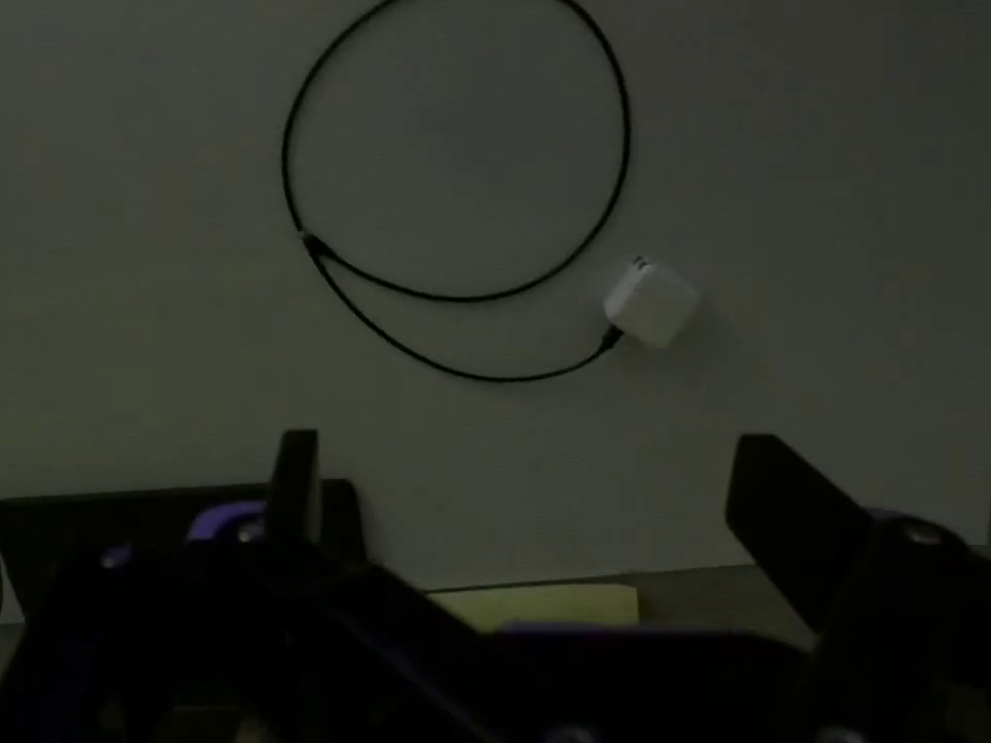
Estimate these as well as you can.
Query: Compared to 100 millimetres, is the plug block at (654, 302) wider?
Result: no
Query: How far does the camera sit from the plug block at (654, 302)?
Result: 0.478 metres, roughly.
